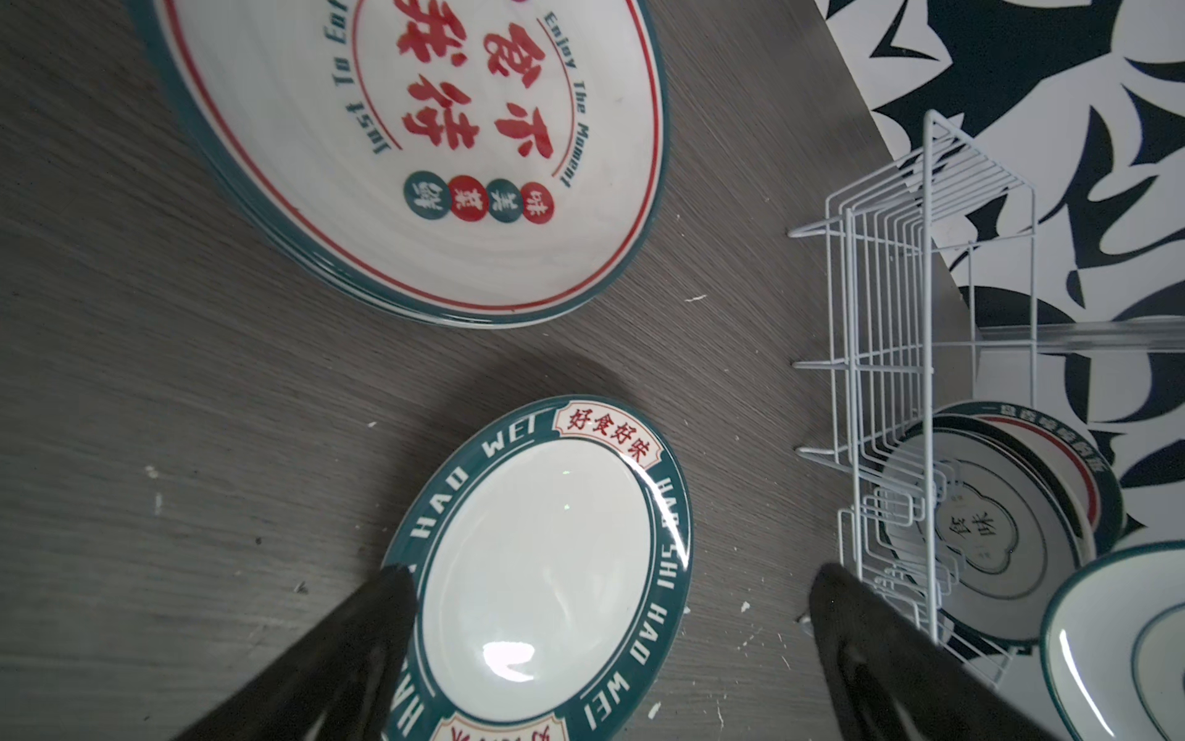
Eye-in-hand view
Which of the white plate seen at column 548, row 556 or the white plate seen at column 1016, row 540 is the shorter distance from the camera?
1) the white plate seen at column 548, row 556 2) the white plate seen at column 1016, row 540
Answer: 1)
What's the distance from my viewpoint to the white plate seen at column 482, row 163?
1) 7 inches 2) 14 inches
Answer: 1)
